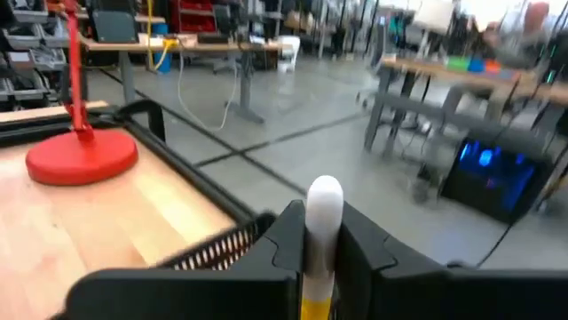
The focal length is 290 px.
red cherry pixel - not visible
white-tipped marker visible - yes
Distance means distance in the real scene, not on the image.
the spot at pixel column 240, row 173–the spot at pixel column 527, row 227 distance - 1.9 m
